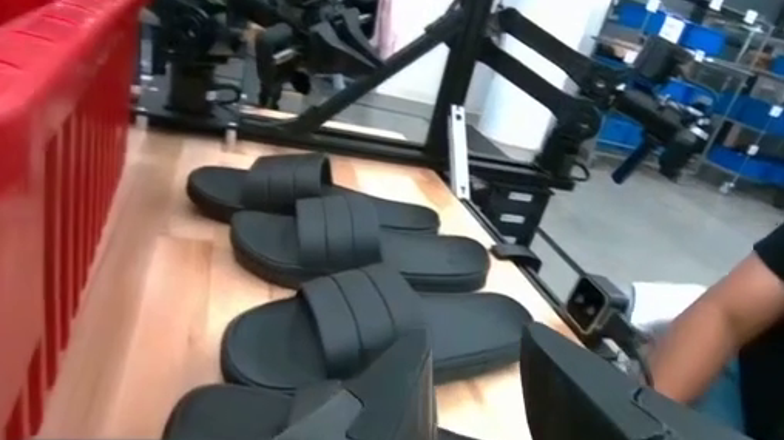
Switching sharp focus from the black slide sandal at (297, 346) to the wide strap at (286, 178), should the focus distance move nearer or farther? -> farther
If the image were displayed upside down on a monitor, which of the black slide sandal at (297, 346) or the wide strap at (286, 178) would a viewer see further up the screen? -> the black slide sandal
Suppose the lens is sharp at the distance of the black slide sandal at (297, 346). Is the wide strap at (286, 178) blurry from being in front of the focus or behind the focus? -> behind the focus
